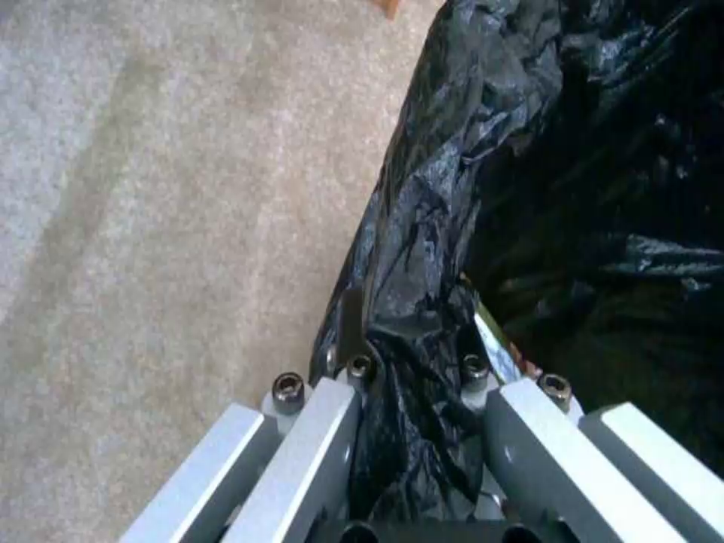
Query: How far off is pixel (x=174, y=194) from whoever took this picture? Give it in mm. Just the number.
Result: 409
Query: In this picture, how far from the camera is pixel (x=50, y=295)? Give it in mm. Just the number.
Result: 346
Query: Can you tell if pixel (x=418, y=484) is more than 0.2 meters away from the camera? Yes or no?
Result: No.
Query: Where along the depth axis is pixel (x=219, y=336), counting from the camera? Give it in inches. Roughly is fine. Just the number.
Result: 15
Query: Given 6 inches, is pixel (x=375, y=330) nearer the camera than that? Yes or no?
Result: Yes.
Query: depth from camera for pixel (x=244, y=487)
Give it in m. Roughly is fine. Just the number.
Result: 0.08
